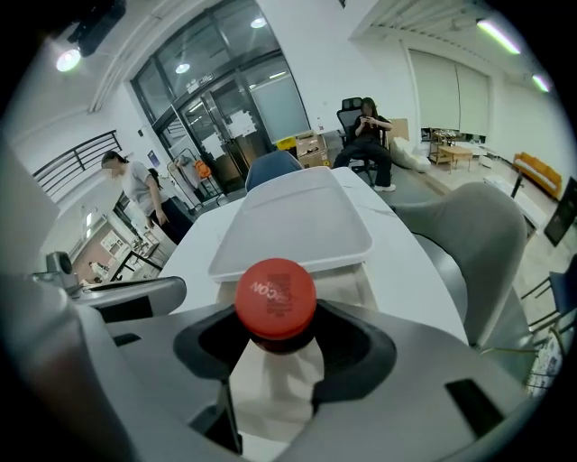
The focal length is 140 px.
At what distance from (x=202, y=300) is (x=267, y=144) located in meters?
3.164

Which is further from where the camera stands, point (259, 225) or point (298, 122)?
point (298, 122)

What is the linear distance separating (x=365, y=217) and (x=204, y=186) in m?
4.176

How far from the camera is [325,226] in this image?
14.4cm

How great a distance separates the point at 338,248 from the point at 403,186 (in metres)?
2.044

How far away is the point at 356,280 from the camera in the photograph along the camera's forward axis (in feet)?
0.487

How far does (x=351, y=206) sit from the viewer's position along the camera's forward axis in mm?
155

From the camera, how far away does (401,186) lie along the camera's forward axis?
140.2 centimetres

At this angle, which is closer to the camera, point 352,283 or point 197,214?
point 352,283

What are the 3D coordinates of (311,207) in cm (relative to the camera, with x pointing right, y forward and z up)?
(3.5, 18.1, 3.7)

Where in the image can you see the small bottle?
(275,293)

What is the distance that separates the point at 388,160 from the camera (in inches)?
46.16

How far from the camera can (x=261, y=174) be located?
93.1 centimetres

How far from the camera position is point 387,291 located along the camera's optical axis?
0.139 meters

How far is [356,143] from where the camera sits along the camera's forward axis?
1387 mm

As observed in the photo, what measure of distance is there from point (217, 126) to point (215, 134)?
0.194 m

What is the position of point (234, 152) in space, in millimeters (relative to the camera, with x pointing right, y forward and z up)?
(-1168, 2749, 1875)

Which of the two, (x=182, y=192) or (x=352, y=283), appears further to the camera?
(x=182, y=192)
